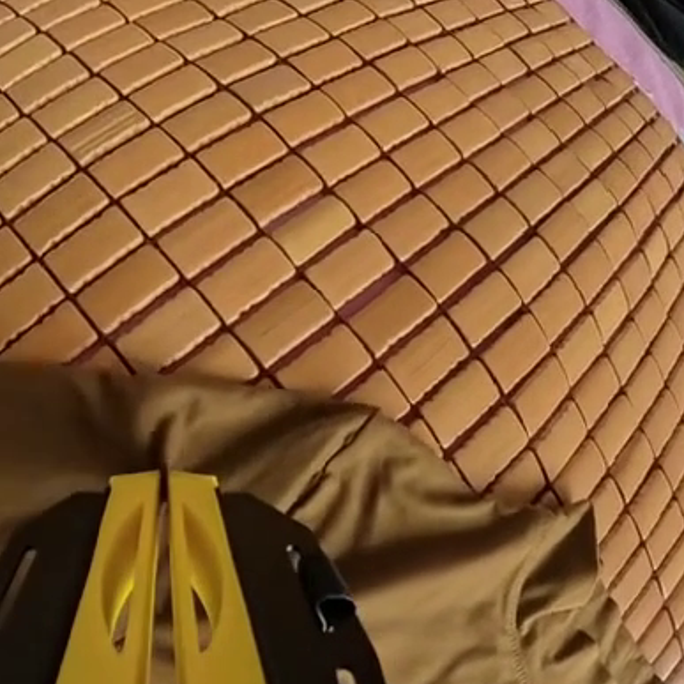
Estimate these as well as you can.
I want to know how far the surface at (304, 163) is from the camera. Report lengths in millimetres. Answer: That's 291 mm.
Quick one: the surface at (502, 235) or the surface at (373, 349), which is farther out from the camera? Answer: The surface at (502, 235).
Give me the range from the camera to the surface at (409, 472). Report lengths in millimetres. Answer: Roughly 253 mm from the viewpoint.
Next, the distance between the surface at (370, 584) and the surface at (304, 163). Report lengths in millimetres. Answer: About 230 mm apart.
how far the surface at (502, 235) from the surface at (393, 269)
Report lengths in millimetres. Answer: Around 87 mm, point to point.
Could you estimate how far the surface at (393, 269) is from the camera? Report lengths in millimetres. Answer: I'd estimate 291 mm.
